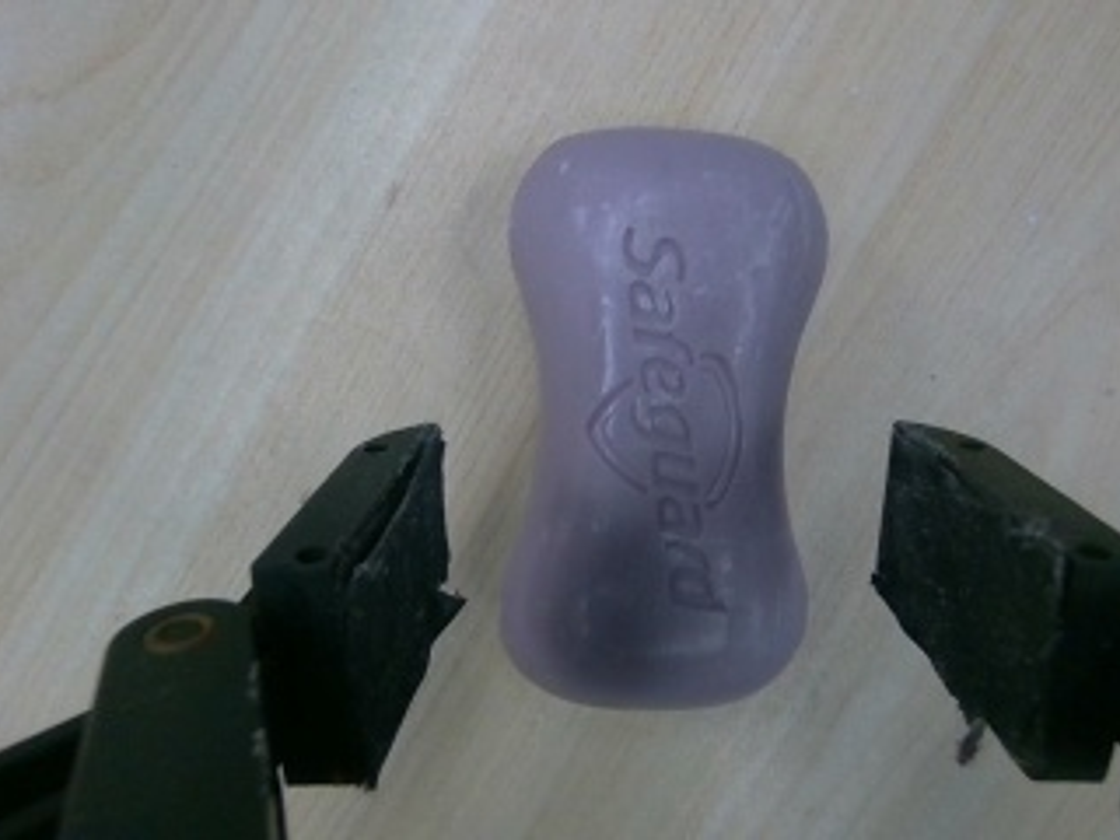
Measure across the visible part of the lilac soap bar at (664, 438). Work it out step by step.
Physical size ≈ 9.0 cm
Edges: (659, 706), (670, 132)
Size in pixels = √((670 − 659)² + (706 − 132)²) = 574 px
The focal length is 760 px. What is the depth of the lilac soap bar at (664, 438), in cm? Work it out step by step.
Distance from the camera = focal length × physical size / size in pixels = 760 × 9.0 / 574 = 11.9 cm
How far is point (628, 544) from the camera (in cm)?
11.5
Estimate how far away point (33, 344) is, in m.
0.135
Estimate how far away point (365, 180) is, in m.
0.138
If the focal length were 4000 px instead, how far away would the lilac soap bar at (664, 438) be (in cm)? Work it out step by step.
Distance from the camera = focal length × physical size / size in pixels = 4000 × 9.0 / 574 = 62.7 cm
